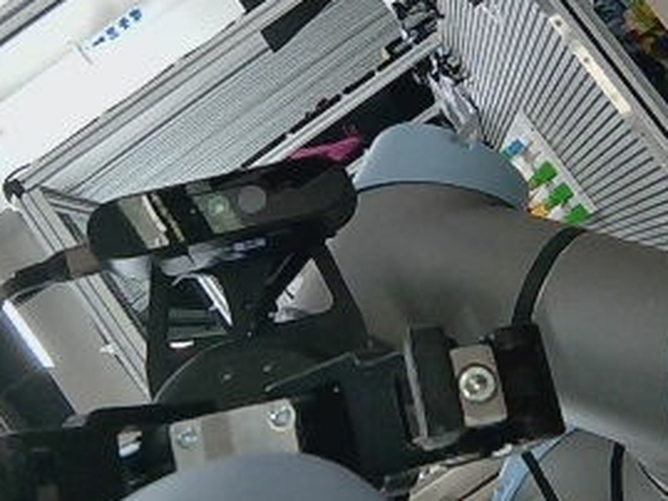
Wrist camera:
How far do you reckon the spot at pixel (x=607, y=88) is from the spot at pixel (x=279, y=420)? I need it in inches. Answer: 66.7in.
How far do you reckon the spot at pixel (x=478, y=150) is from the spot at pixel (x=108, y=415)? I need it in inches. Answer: 11.8in.
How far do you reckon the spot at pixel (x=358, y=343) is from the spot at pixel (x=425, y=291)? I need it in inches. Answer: 4.4in.
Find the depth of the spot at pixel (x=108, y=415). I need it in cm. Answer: 33.2cm.
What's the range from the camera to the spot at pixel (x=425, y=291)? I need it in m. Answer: 0.503m.
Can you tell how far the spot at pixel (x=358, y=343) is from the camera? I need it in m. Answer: 0.396m.
